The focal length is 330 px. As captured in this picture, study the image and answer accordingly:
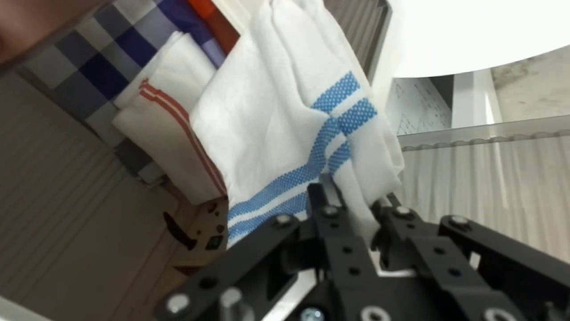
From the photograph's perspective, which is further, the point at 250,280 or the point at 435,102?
the point at 435,102

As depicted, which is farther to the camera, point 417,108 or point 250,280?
point 417,108

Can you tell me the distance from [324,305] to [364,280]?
1.2 centimetres

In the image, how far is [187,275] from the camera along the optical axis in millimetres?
351

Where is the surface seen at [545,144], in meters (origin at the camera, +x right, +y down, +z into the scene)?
(0.161, -0.010, 0.203)

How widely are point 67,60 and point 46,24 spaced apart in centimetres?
26.8

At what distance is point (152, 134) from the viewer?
1.144 feet

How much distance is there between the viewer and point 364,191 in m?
0.151

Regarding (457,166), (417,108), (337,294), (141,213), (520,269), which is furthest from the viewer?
(417,108)

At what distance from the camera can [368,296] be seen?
3.04 inches

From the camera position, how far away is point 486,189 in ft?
0.672

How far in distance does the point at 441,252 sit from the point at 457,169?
0.144 m

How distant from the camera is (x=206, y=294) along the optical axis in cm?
8.4

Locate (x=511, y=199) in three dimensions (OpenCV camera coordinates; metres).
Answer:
(0.134, 0.022, 0.194)

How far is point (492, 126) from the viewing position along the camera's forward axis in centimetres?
22.8

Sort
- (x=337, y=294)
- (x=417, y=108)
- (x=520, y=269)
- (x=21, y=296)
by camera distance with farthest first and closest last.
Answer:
1. (x=417, y=108)
2. (x=21, y=296)
3. (x=520, y=269)
4. (x=337, y=294)

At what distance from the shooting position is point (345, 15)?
1.101 ft

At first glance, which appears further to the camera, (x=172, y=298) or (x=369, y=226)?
(x=369, y=226)

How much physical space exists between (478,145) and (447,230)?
132 mm

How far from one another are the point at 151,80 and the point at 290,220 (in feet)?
0.768

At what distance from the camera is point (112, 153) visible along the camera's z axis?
41.9cm

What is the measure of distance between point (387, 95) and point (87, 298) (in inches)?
15.87

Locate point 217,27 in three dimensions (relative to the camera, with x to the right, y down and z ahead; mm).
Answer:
(-52, -104, 253)
